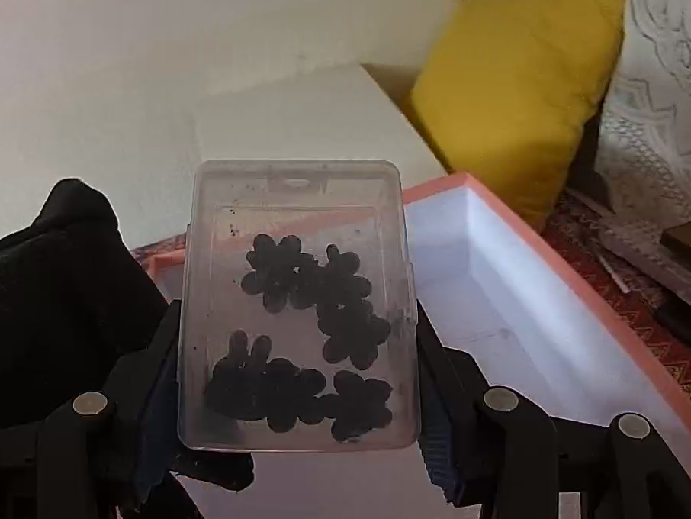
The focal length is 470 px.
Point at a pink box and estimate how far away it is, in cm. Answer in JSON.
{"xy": [573, 285], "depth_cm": 29.3}
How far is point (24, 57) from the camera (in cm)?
70.5
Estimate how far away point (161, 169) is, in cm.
82.6
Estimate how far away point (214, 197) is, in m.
0.122
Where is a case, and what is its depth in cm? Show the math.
Pixel: (297, 308)
Opposite edges: (184, 305), (415, 305)
Size in pixels = 415 - 184 = 231 px
Real size: about 5.5 cm
Depth = focal length * real size / size in pixels = 470 * 5.5 / 231 = 11.2 cm
